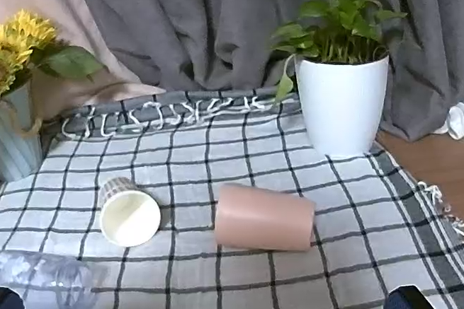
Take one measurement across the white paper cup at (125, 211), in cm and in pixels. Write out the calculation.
True span ≈ 7.2 cm
Opposite edges: (100, 212), (159, 211)
Span in pixels = √((159 − 100)² + (212 − 211)²) = 59 px
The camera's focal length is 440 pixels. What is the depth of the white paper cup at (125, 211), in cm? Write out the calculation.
Distance from the camera = focal length × true span ÷ span in pixels = 440 × 7.2 ÷ 59 = 53.7 cm
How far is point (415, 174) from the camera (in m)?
0.580
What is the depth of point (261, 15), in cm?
68.5
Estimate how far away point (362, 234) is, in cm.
49.4
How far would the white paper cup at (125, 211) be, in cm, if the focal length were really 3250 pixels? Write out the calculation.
Distance from the camera = focal length × true span ÷ span in pixels = 3250 × 7.2 ÷ 59 = 396.6 cm
